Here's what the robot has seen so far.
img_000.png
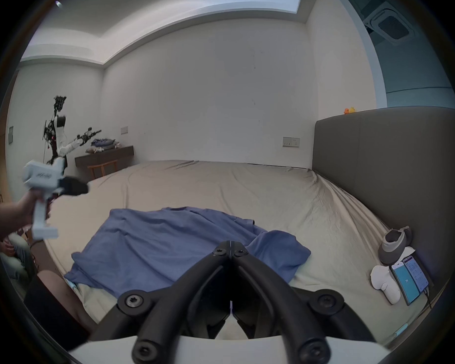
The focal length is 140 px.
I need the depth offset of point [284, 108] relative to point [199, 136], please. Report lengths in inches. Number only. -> -10.2
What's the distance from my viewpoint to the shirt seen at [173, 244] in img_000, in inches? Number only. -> 13.0
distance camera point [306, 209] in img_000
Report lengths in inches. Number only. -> 20.6
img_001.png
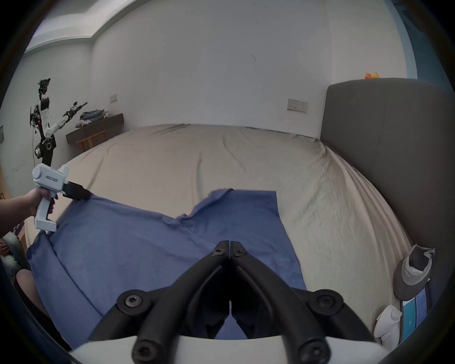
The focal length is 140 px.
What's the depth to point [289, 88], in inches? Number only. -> 35.6
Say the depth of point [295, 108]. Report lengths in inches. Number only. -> 38.4
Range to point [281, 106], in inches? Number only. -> 39.5
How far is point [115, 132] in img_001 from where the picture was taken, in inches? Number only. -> 54.9
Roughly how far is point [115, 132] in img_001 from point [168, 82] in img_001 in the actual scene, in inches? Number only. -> 39.8
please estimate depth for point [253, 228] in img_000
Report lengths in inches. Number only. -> 15.4
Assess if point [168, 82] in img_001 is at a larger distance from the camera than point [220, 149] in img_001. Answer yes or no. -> Yes.
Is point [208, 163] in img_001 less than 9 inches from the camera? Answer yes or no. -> No.
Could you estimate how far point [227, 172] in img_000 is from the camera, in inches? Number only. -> 42.4
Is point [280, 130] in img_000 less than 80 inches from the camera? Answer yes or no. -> Yes.
